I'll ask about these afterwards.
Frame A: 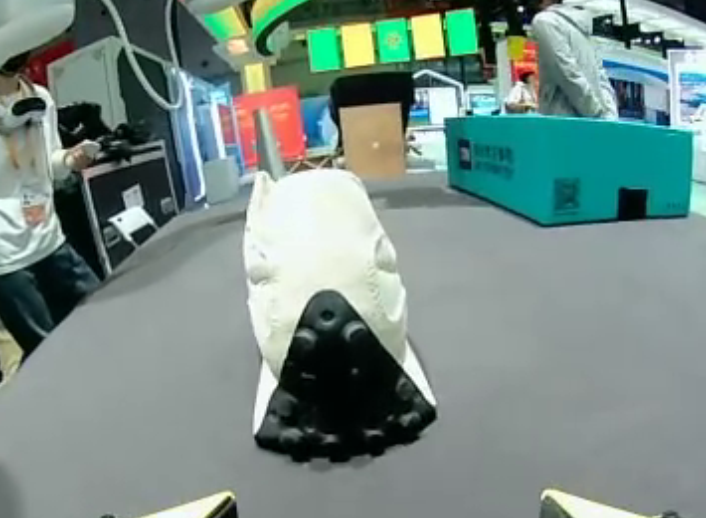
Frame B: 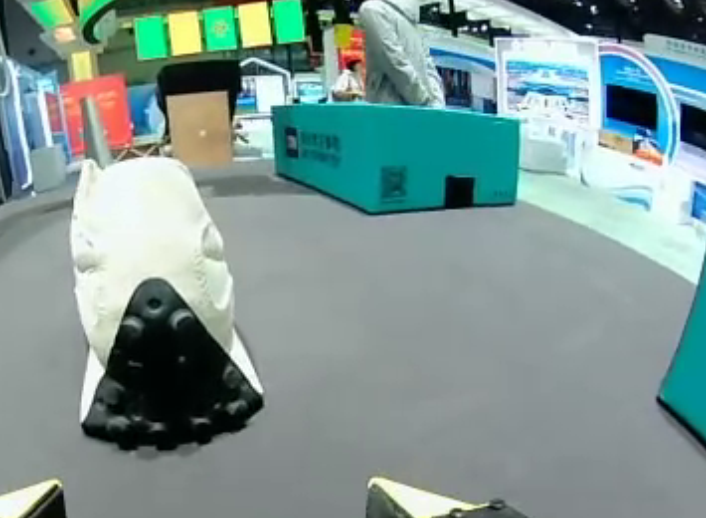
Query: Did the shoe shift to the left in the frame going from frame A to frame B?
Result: Yes.
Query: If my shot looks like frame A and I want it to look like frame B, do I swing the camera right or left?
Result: Right.
